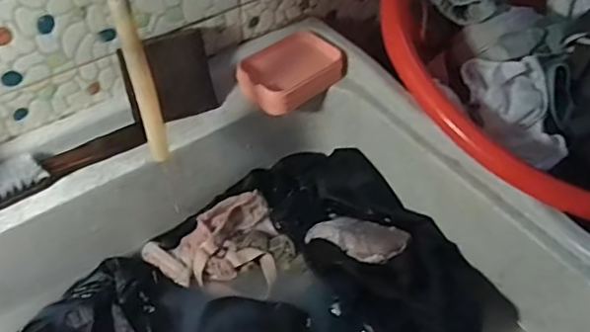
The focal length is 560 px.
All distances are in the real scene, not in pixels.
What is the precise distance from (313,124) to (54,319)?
389 mm

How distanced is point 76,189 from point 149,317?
16.1cm

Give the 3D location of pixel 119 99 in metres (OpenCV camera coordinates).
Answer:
(-0.206, -0.078, 0.662)

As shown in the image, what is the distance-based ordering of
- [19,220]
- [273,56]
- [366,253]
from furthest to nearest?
[273,56] → [366,253] → [19,220]

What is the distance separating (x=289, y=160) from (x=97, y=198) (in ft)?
0.86

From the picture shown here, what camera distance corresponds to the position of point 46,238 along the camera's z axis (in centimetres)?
60.7

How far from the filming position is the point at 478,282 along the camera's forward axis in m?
0.64

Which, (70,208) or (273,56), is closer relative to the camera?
(70,208)

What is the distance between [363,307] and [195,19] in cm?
38.2

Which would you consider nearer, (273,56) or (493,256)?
(493,256)

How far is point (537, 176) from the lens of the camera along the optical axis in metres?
0.57

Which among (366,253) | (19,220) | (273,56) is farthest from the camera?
(273,56)

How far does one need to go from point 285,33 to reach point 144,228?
30.9 centimetres

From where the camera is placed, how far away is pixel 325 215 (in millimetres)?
725

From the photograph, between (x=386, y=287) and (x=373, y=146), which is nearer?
(x=386, y=287)

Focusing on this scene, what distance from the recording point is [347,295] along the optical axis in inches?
24.98

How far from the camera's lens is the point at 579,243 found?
0.54m

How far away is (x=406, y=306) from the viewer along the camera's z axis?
23.49 inches

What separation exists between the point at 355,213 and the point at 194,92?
0.819ft

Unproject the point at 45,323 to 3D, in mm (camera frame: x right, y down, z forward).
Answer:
(-275, 174, 622)

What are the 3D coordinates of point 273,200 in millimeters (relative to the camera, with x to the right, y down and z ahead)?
(-28, 45, 741)

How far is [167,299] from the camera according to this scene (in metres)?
0.64

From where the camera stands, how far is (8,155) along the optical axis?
23.45 inches
